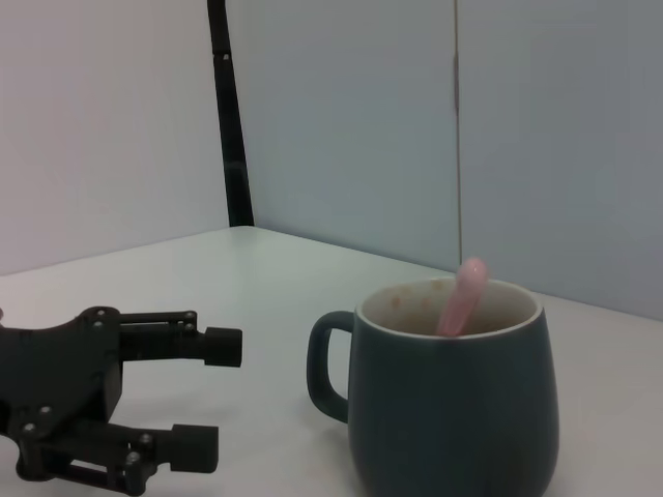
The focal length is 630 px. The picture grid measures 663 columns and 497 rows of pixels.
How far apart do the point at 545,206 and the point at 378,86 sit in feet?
0.71

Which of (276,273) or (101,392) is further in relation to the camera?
(276,273)

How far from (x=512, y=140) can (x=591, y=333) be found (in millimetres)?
173

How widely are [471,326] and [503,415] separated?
0.07 meters

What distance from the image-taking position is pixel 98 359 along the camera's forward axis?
10.39 inches

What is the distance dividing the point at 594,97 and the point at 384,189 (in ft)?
0.82

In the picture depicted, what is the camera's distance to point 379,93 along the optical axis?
0.64m

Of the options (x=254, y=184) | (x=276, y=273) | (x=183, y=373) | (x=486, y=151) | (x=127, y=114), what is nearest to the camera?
(x=183, y=373)

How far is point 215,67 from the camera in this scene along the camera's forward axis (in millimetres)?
843

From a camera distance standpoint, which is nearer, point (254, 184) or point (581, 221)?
point (581, 221)

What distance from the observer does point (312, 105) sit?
0.73m

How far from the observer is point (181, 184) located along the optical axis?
83.6 cm

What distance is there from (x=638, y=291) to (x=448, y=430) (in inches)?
11.50

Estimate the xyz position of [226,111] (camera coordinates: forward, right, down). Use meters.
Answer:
(0.868, -0.155, -0.192)

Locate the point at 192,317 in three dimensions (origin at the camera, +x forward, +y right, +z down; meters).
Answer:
(0.314, -0.073, 0.034)

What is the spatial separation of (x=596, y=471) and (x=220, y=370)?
0.797 ft

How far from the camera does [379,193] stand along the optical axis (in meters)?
0.67

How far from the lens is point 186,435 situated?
0.805 ft

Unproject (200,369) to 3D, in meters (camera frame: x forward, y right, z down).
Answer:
(0.434, -0.095, 0.082)

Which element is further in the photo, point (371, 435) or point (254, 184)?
point (254, 184)

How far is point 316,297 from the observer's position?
56.4 cm

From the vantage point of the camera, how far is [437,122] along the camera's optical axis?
58.3 cm

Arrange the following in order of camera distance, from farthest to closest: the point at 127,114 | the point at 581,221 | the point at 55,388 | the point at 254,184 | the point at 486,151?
the point at 254,184 > the point at 127,114 > the point at 486,151 > the point at 581,221 > the point at 55,388
